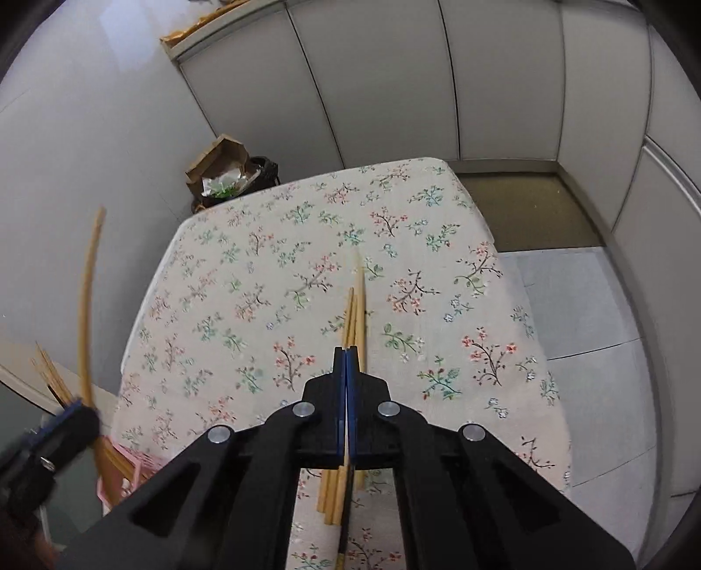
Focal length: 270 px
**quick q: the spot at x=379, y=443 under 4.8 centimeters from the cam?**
no

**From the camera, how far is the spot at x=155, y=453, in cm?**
Roughly 24.2 centimeters.

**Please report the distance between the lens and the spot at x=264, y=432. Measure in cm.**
The camera is 6.5 centimeters from the spot at x=264, y=432.

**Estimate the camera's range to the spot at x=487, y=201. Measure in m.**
Roughly 0.766 meters from the viewpoint.

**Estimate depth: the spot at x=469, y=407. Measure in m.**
About 0.204 meters.

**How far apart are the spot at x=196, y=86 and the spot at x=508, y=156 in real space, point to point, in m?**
About 1.097 meters, straight-line.

